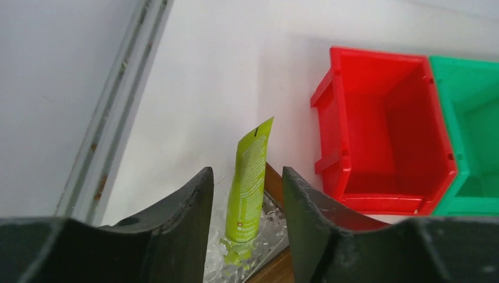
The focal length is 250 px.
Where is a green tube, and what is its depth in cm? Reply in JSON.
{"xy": [246, 190], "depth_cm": 18.5}
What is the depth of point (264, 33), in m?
0.375
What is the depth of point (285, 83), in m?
0.351
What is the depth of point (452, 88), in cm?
33.9
